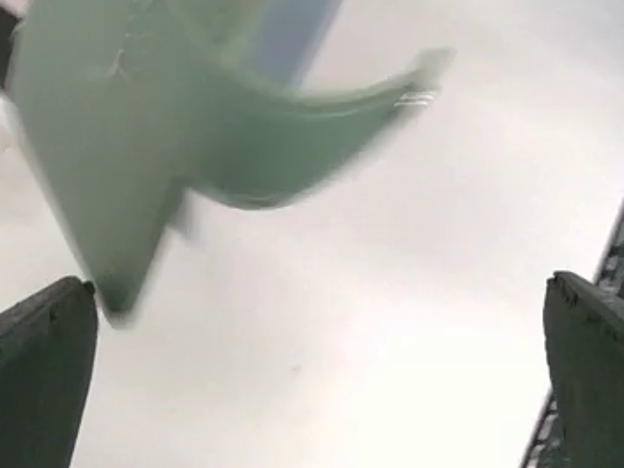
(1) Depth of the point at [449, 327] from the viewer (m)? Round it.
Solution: 0.48m
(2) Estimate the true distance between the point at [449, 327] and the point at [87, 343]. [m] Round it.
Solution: 0.36m
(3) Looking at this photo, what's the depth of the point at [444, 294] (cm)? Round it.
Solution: 49cm
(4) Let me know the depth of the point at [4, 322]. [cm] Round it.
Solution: 12cm
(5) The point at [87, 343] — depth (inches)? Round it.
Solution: 6in
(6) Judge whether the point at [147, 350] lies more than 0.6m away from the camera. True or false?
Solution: False
